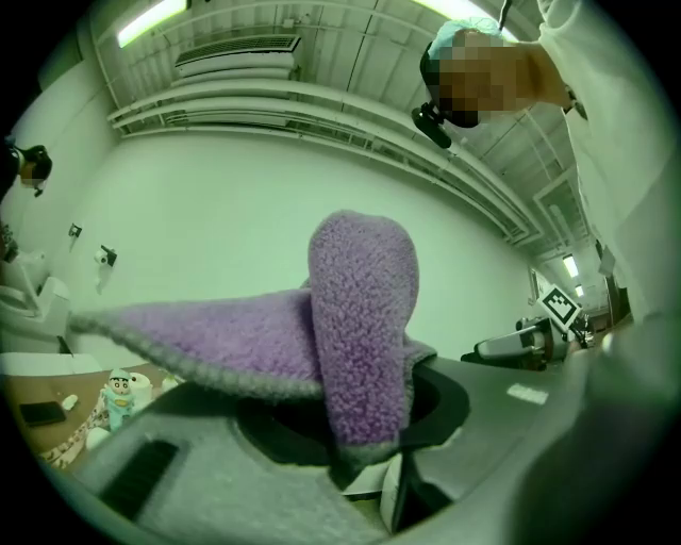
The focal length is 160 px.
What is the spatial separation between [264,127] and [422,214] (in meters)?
1.591

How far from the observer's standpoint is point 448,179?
1.283m

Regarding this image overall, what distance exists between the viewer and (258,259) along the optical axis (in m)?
0.820

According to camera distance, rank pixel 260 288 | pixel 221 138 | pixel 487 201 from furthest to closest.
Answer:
pixel 487 201
pixel 221 138
pixel 260 288

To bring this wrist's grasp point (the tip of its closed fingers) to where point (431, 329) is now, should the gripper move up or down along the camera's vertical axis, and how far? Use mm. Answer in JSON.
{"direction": "down", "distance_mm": 346}

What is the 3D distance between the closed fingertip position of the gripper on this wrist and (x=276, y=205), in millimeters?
1051

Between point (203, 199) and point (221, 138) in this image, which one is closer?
point (203, 199)

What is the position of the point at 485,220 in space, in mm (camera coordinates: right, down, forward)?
(1739, -597, 1580)

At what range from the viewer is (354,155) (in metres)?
1.270

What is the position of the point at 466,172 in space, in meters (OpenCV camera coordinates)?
(1.091, -0.868, 1.119)

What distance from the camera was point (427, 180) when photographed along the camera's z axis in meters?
1.441

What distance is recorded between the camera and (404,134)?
39.81 inches

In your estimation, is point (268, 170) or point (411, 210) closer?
point (268, 170)

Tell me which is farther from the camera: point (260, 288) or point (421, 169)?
point (421, 169)

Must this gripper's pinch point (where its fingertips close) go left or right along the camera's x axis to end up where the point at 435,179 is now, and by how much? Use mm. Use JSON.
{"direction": "right", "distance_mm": 802}

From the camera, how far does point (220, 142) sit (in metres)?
1.002

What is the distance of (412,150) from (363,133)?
1.381 ft

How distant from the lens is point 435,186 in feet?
4.758

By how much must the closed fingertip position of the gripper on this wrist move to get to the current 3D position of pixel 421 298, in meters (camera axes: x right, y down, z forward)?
(0.496, 0.144, 0.885)

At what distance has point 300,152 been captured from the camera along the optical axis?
3.724 ft

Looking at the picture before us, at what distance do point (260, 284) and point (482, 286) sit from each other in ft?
5.771

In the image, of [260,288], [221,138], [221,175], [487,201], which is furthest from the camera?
[487,201]

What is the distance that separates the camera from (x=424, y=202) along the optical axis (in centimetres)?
130.2

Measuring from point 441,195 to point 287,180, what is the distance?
1.455 metres

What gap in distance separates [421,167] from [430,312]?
1272 millimetres

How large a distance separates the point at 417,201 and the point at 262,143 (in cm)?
145.3

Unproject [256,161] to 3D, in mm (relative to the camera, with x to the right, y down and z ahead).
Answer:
(-686, -834, 1014)
